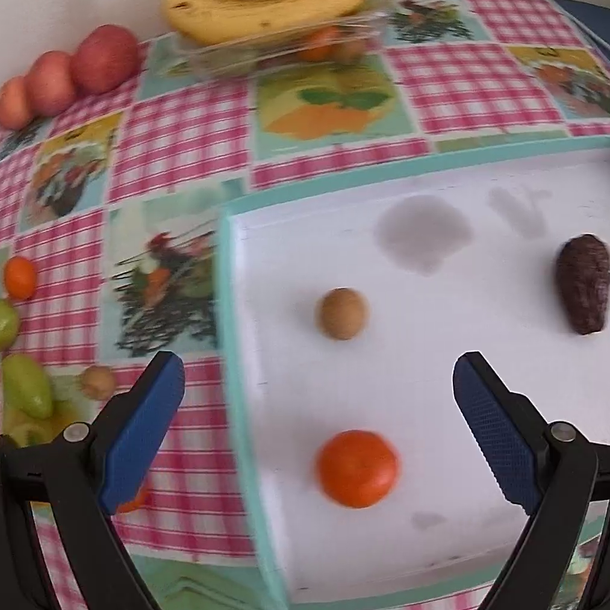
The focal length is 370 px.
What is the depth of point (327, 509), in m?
0.16
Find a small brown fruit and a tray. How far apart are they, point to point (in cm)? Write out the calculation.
Small brown fruit: pixel (342, 310), depth ≈ 18.0 cm
Tray: pixel (443, 533), depth ≈ 14.5 cm
Gap across the image ≈ 13.0 cm
Depth gap = 18.0 − 14.5 = 3.5 cm
Total distance = √(gap across the image² + depth gap²) = √(13.0² + 3.5²) = 13.5 cm
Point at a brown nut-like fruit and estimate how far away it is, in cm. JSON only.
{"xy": [583, 264], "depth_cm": 16.0}
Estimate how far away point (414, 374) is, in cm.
18.1
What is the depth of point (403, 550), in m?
0.14
